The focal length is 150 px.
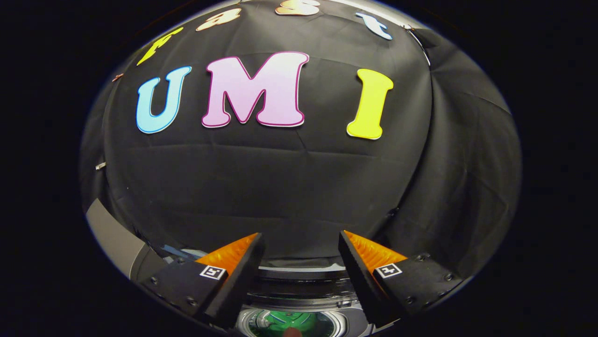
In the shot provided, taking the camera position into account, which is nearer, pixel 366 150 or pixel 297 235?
pixel 366 150

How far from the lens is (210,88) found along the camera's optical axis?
367mm

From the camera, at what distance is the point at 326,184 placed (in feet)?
1.856

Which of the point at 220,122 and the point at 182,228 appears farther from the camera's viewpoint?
the point at 182,228

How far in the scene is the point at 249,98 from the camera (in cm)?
40.8

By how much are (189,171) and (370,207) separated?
794 mm

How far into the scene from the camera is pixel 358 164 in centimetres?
54.1

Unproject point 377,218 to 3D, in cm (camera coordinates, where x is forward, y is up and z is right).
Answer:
(68.1, -25.4, 38.4)

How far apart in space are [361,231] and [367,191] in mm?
284

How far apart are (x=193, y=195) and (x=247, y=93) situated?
0.513m

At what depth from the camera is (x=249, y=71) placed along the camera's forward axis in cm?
36.1

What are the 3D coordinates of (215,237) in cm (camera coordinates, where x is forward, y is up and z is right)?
(64.3, -37.3, -45.3)

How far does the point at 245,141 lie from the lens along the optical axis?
46.9 centimetres

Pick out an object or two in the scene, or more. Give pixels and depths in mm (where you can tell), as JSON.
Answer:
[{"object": "square marker", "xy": [213, 272], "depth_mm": 58}, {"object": "grey panel", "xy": [110, 234]}, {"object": "washing machine", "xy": [299, 285]}]

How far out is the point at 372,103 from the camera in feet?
1.443

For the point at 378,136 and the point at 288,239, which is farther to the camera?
the point at 288,239

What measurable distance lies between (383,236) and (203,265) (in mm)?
911

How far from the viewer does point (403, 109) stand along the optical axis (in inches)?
17.67
